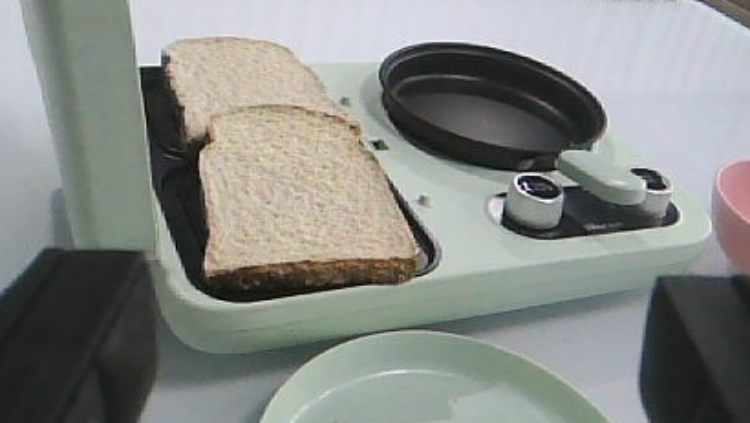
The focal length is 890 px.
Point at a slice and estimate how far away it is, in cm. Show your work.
Position in the image: (300, 204)
Edges: (205, 202), (391, 192)
Span in pixels = sqrt((391 - 205)^2 + (202 - 192)^2) = 186 px
Real span ≈ 10.2 cm
Distance from the camera = focal length * real span / span in pixels = 890 * 10.2 / 186 = 48.8 cm
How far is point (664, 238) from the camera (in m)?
0.54
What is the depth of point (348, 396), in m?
0.45
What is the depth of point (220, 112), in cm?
54.8
